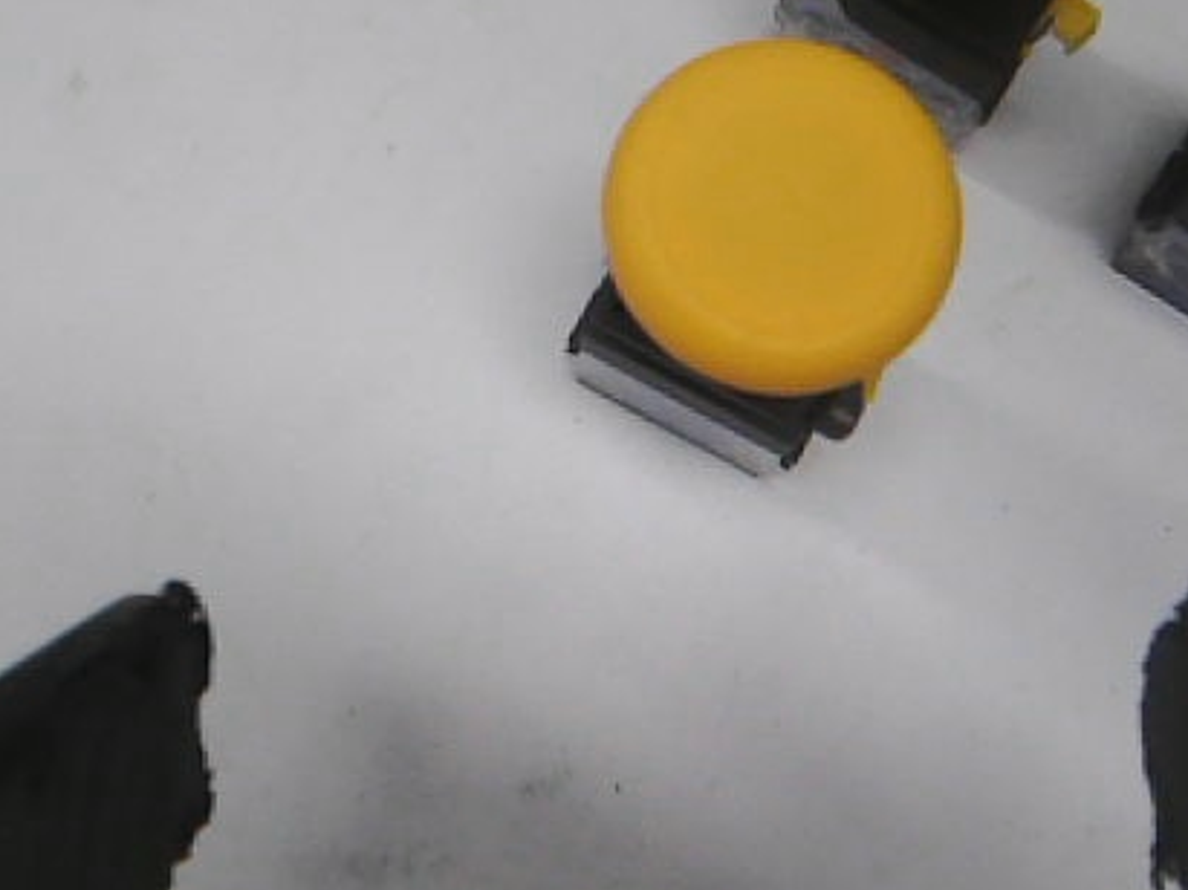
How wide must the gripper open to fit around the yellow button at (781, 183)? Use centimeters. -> Looks like 3.7 cm.
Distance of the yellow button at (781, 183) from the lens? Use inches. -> 5.8 in, roughly.
